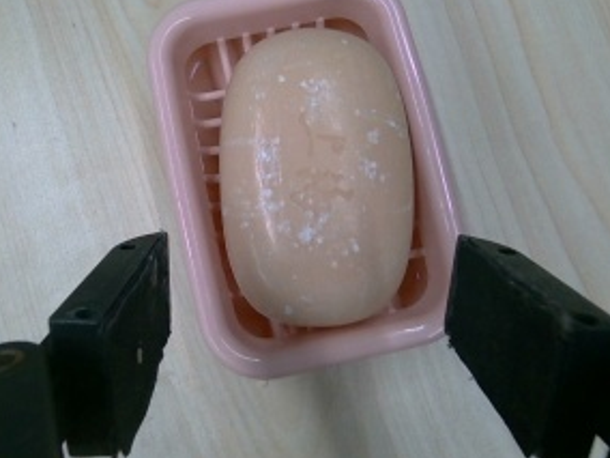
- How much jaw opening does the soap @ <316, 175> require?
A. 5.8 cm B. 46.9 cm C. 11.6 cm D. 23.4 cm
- A
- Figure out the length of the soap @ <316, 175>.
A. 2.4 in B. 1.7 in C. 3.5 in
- C
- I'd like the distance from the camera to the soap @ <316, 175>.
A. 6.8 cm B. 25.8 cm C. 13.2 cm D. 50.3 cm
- C
